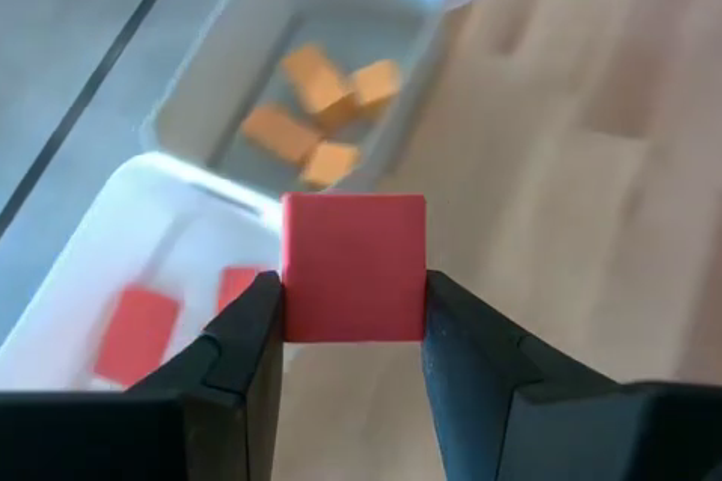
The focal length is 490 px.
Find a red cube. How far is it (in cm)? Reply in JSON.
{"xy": [351, 266], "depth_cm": 10.0}
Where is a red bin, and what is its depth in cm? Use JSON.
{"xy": [160, 264], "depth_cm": 35.5}
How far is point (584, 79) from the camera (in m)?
0.317
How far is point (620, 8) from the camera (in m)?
0.328
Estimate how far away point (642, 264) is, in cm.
26.5
